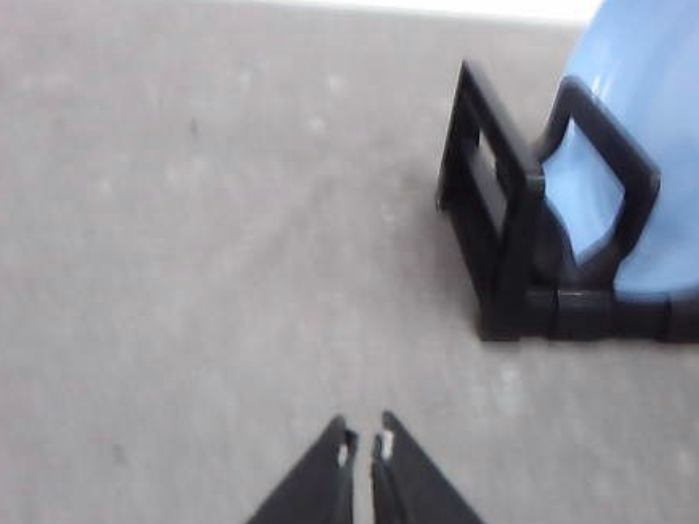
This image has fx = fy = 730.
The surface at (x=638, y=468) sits 0.262 m from the camera.
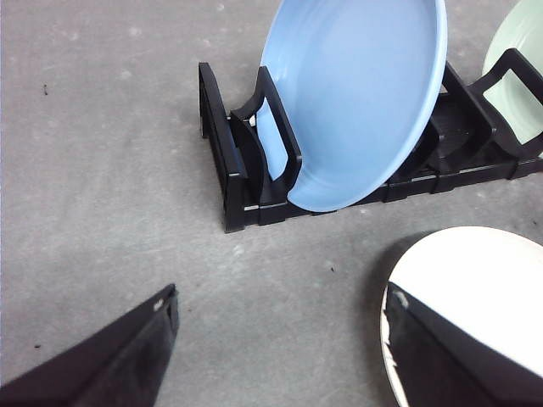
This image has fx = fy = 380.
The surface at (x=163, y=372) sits 0.110 m from the camera.
